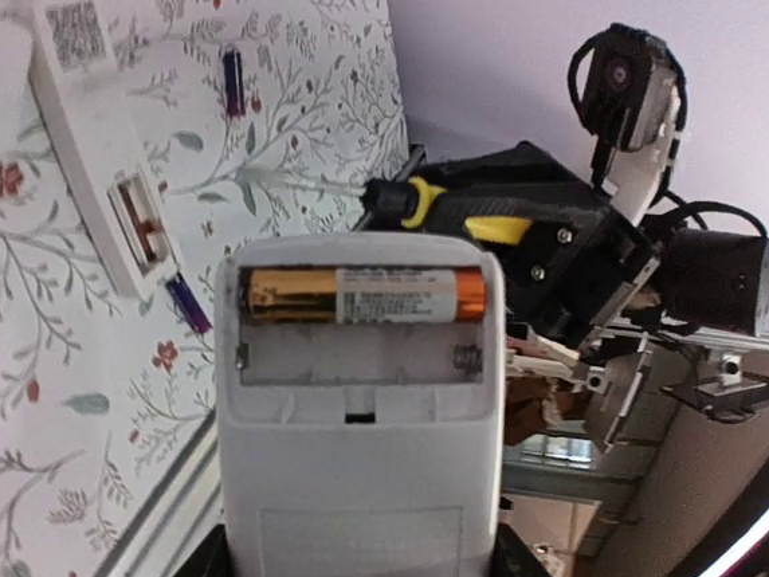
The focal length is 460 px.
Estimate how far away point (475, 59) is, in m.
0.539
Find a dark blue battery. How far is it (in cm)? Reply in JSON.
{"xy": [231, 59], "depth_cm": 25.2}
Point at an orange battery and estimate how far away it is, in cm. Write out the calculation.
Position in the image: (338, 294)
Opposite edges: (243, 295), (485, 295)
Size in the image = 485 - 243 = 242 px
Actual size: about 4.4 cm
Depth = focal length * actual size / size in the image = 460 * 4.4 / 242 = 8.4 cm
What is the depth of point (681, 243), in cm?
21.4
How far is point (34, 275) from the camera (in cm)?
16.0
